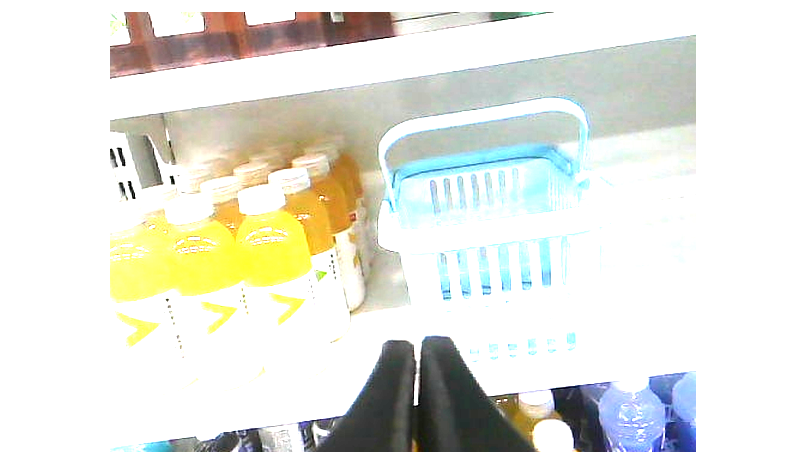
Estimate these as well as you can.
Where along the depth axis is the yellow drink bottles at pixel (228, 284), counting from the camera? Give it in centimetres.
54.4 centimetres
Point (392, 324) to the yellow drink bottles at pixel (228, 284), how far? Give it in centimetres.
19.0 centimetres
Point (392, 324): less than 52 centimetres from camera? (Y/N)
N
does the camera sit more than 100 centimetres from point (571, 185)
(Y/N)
N
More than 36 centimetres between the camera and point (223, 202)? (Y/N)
Y
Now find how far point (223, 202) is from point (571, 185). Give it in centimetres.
34.1 centimetres
